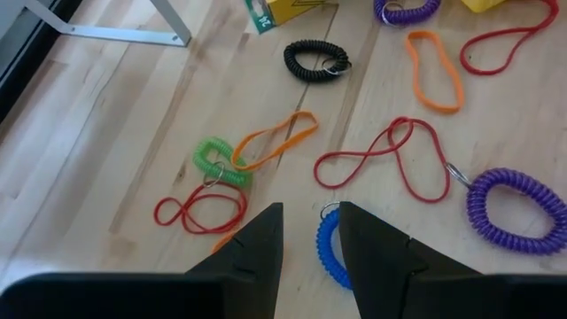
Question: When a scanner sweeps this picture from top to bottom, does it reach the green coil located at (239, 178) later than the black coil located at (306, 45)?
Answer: Yes.

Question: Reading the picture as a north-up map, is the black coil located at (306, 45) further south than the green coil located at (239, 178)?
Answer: No.

